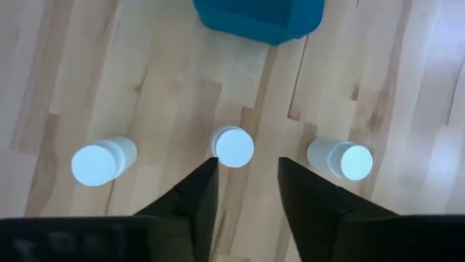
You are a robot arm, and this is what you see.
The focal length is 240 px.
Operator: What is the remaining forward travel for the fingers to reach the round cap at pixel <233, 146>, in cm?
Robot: Approx. 9.7cm.
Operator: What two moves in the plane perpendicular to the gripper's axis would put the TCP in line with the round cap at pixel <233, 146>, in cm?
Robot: Left: 0.9cm / down: 3.3cm.
